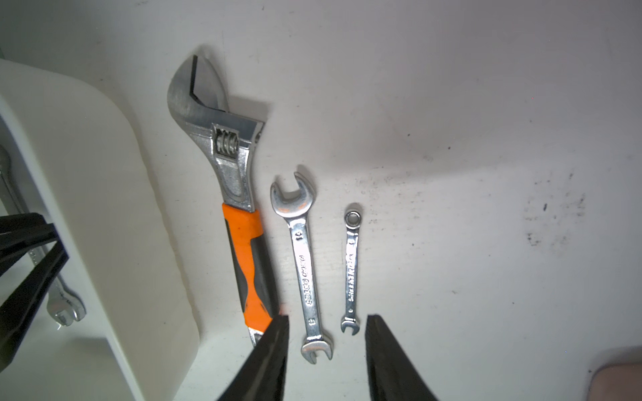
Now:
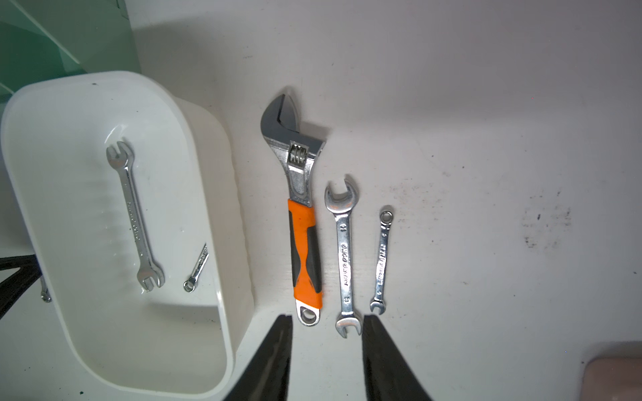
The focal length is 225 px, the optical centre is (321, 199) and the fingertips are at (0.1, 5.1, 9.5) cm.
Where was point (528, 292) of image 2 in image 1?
[529, 298]
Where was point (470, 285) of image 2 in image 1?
[461, 294]
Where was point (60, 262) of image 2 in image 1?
out of view
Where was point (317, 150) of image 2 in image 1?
[251, 135]
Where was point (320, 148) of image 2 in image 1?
[255, 131]
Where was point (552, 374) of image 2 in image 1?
[555, 386]
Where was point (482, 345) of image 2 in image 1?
[475, 359]
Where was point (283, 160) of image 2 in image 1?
[208, 151]
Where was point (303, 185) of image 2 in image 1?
[239, 184]
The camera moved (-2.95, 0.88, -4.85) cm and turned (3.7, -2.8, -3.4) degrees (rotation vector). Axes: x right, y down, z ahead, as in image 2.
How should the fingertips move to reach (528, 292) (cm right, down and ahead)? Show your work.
Same point in image 1: (529, 298)
Lens distortion: small
With the camera's turn undone = (529, 298) rotated by (-3.7, 2.8, 3.4) degrees = (551, 335)
Disparity in y = 335 - 292 = 43 px
Pixels from centre = 335 - 199 = 136 px
Depth = (focal length × move down - pixels from centre × move ahead) / disparity = (225 × 0.88 - 136 × (-4.85)) / 43 = (198 - (-659.6)) / 43 = 857.6 / 43 = 19.9 cm
Right of the camera ≈ 18.4 cm
Down from the camera ≈ 7.7 cm
Offset = (right, down, depth) - fingertips = (18.4, 7.7, 19.9) - (0.1, 5.1, 9.5) = (18.3, 2.6, 10.4) cm
Would the fingertips close on that exact spot? no
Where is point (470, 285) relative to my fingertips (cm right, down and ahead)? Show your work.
Same point in image 1: (461, 294)
Lens distortion: small
With the camera's turn undone = (461, 294) rotated by (-3.7, 2.8, 3.4) degrees = (475, 324)
Disparity in y = 324 - 285 = 39 px
Pixels from centre = 324 - 199 = 125 px
Depth = (focal length × move down - pixels from centre × move ahead) / disparity = (225 × 0.88 - 125 × (-4.85)) / 39 = (198 - (-606.25)) / 39 = 804.25 / 39 = 20.6 cm
Right of the camera ≈ 13.7 cm
Down from the camera ≈ 7.3 cm
Offset = (right, down, depth) - fingertips = (13.7, 7.3, 20.6) - (0.1, 5.1, 9.5) = (13.6, 2.2, 11.1) cm
Would the fingertips close on that exact spot? no
